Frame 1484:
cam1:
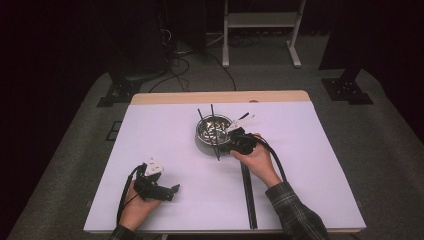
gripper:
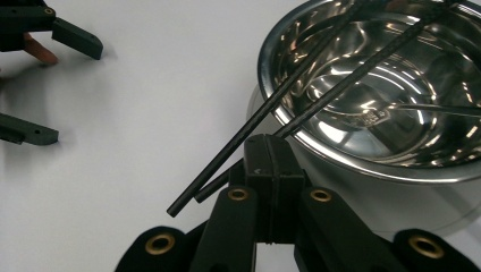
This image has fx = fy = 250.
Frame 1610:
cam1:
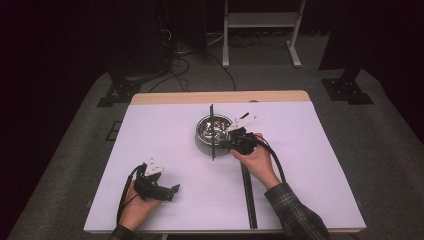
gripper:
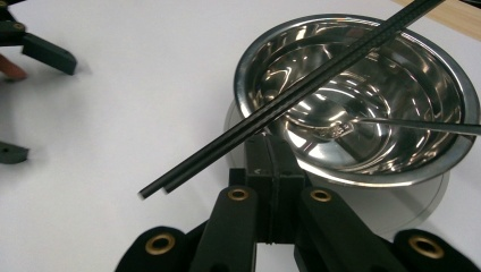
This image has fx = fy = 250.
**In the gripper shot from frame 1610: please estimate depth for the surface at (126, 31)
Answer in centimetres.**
Approximately 27.7 centimeters.

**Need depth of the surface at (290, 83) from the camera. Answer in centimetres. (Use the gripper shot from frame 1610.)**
I'd estimate 19.0 centimeters.

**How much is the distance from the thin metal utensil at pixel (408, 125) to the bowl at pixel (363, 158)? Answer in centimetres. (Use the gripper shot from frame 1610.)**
That's roughly 3.4 centimeters.

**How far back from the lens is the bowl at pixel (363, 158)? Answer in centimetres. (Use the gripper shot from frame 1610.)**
Around 16.4 centimeters.

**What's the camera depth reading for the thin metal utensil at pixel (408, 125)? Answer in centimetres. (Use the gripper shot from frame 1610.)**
14.3 centimeters from the camera.

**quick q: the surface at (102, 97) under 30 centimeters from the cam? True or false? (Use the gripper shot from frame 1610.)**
True

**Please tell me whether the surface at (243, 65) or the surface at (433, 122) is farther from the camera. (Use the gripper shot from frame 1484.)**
The surface at (243, 65).

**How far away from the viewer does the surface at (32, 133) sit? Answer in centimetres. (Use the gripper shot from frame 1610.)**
Maybe 20.7 centimeters.

